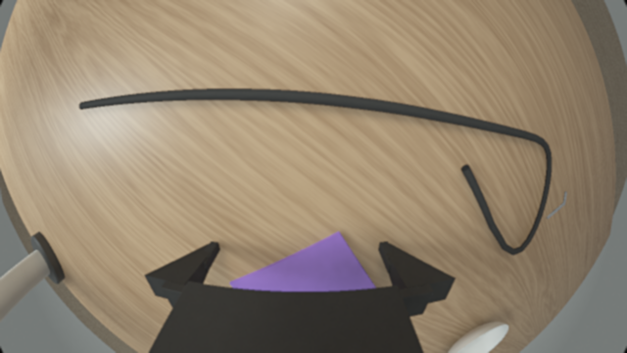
### what's the side-to-side gap from the fingers to the hex key at (558, 207)
Roughly is fine.
26 cm right

### Shift the hand to face the bowl at (483, 341): how much over and up or down? Roughly is fine.
23 cm right, then 18 cm down

### How far laterally do the gripper fingers have to travel to be aligned with the tile at (312, 270)? Roughly is fine.
1 cm right

### How do I reposition the tool tip sideways and up or down so it's aimed at pixel (270, 44)? Roughly is fine.
1 cm left, then 11 cm up

### Does pixel (100, 95) lie left or right of the jaws?
left

